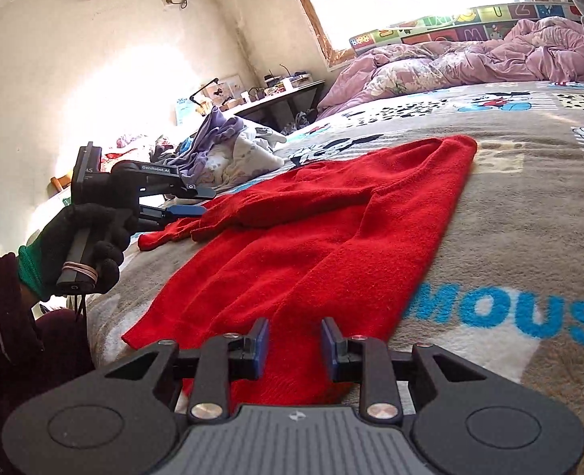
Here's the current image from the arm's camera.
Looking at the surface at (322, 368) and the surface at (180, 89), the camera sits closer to the surface at (322, 368).
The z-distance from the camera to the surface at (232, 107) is 200.1 cm.
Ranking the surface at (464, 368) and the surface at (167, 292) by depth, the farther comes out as the surface at (167, 292).
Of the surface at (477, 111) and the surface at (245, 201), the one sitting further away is the surface at (477, 111).
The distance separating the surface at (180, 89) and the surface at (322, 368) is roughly 223.9 cm.
